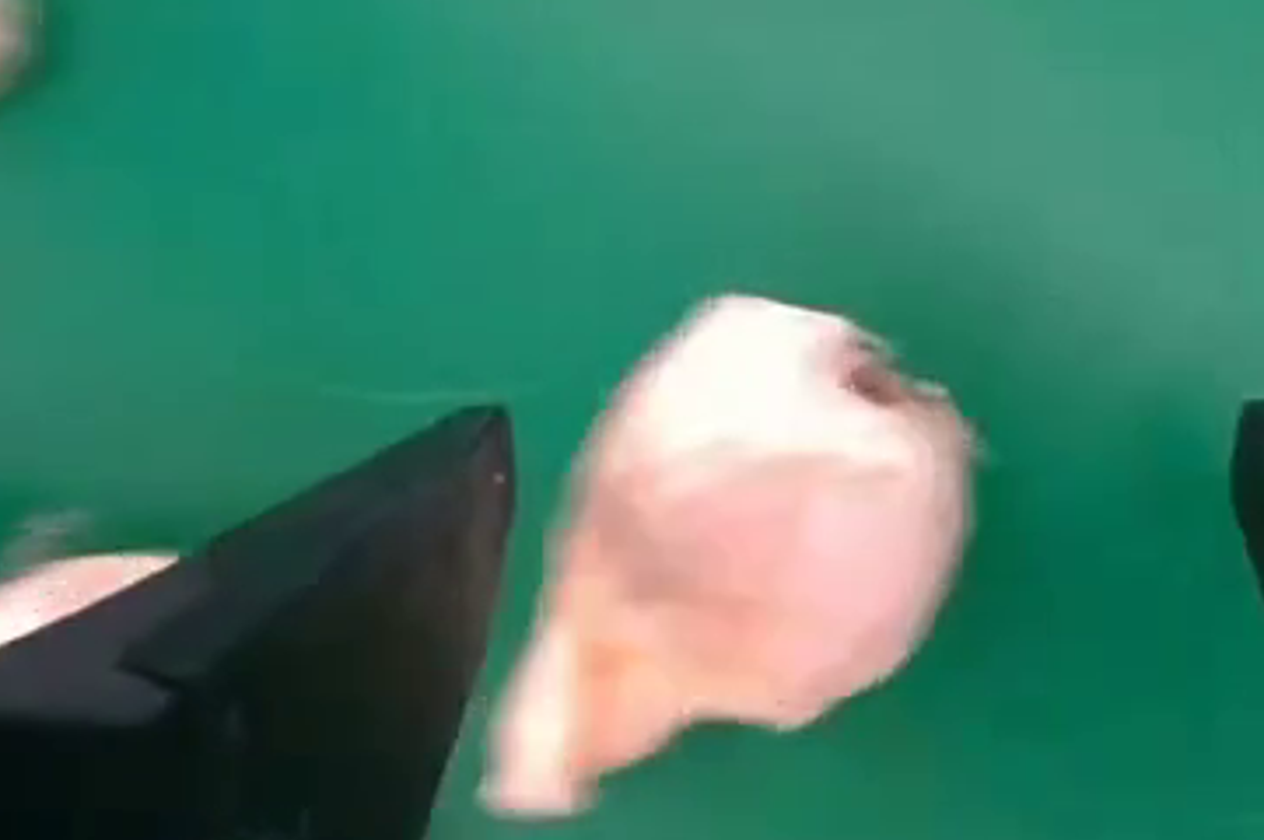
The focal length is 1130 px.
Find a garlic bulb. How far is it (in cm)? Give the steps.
Pixel: (733, 526)
Edge pixels: (557, 532), (924, 638)
Apparent span = sqrt((924 - 557)^2 + (638 - 532)^2) = 382 px
Real span ≈ 3.9 cm
Distance = focal length * real span / apparent span = 1130 * 3.9 / 382 = 11.5 cm
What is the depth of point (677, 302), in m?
0.148
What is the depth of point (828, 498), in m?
0.107
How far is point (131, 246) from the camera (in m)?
0.161
